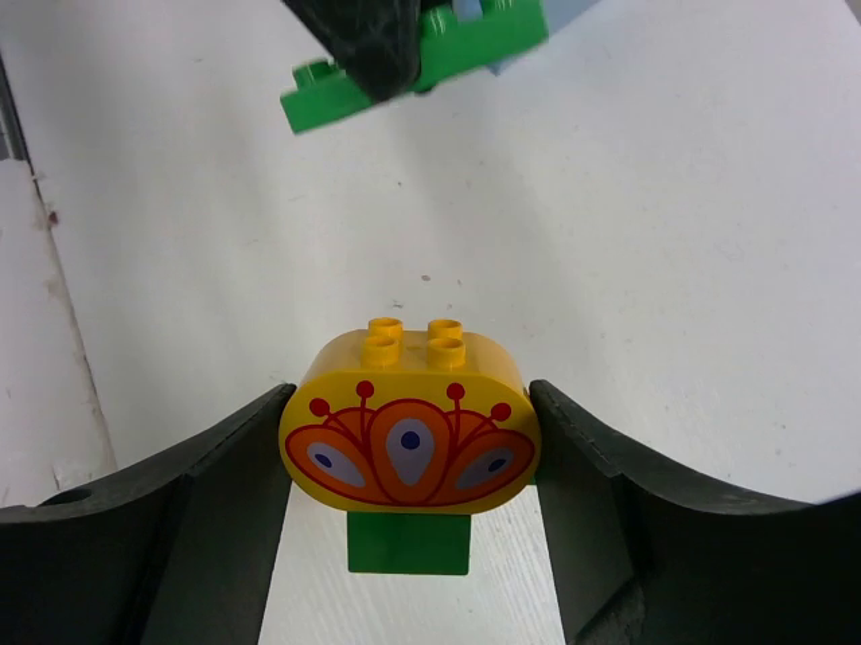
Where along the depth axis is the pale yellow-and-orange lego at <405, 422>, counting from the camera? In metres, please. 0.124m
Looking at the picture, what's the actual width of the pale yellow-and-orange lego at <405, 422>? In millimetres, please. 59mm
